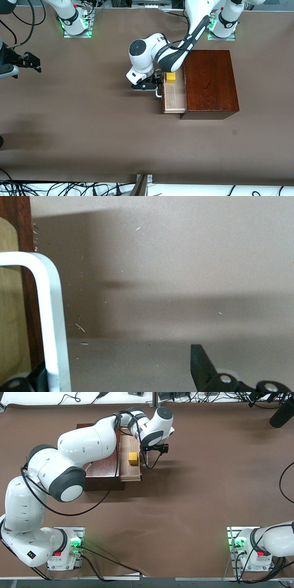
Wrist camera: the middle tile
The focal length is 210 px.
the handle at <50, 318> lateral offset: Left by 38 mm
